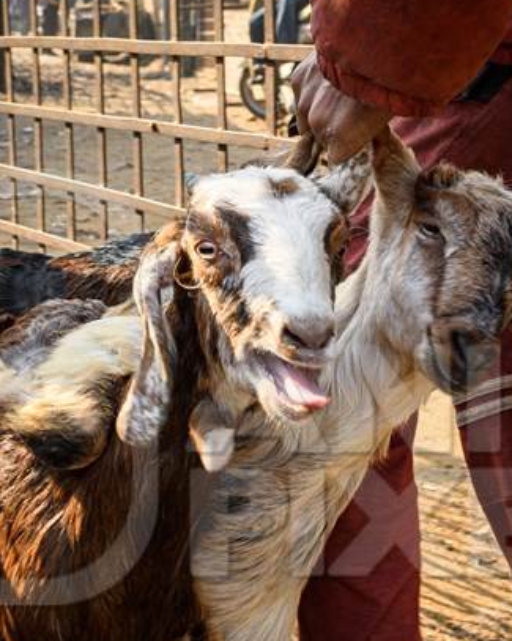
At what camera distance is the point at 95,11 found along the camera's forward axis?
689 cm

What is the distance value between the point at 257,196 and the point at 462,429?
0.84 m

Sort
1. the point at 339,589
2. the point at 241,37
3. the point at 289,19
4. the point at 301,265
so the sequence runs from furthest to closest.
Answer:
1. the point at 241,37
2. the point at 289,19
3. the point at 339,589
4. the point at 301,265

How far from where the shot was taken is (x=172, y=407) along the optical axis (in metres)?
2.66

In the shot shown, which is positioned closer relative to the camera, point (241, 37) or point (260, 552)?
point (260, 552)

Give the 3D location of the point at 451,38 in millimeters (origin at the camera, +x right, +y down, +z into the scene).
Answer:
(343, -495, 2318)

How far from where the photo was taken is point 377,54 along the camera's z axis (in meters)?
2.35

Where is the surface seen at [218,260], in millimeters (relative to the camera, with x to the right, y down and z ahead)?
(-71, -112, 2451)

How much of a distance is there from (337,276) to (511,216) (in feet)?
1.27

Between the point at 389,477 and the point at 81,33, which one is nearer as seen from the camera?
the point at 389,477

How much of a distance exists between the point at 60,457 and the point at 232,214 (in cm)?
64

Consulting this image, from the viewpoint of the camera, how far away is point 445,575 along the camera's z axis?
4621mm

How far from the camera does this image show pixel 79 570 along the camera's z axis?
269cm

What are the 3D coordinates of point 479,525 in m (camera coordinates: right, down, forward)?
(0.87, 0.80, 5.08)

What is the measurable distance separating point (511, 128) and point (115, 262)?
1410 mm

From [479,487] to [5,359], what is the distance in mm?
1134

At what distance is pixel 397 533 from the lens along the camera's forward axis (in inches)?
117

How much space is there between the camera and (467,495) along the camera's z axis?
5.39 m

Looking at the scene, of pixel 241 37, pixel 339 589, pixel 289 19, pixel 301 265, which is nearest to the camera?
pixel 301 265

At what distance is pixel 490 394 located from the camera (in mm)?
2847

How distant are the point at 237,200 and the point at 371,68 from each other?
0.35 meters

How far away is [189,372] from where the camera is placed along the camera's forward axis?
2.67 metres
